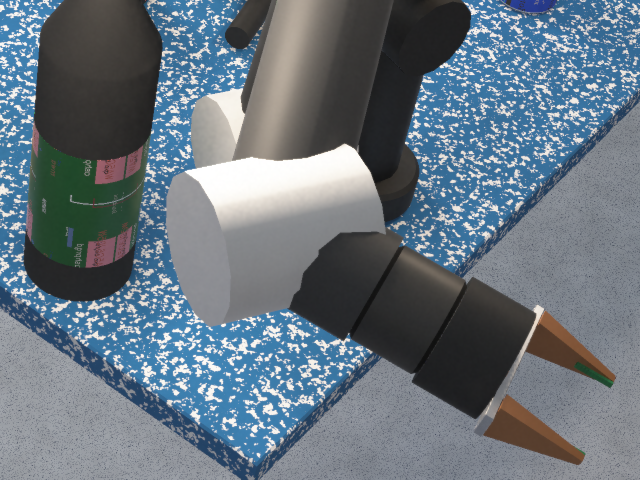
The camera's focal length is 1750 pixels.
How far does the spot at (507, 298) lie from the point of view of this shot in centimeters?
Approx. 105 centimetres.

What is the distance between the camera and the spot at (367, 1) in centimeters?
Approx. 111 centimetres.

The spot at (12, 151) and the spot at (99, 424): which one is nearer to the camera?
The spot at (12, 151).

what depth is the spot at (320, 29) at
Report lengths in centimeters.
Approx. 109 centimetres.

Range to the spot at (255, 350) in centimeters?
Approx. 139 centimetres.

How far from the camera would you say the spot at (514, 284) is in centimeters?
Approx. 259 centimetres.

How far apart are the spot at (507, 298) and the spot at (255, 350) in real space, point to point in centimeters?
Approx. 38 centimetres.

